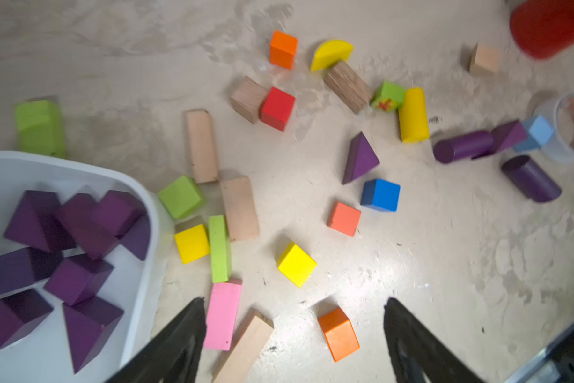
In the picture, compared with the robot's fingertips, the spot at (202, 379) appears lower.
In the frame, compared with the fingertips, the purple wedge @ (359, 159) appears higher.
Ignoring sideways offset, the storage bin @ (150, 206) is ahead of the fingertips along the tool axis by 84 millimetres.
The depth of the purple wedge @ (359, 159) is 236 millimetres.
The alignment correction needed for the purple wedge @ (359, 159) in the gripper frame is 70 millimetres right and 6 millimetres up.
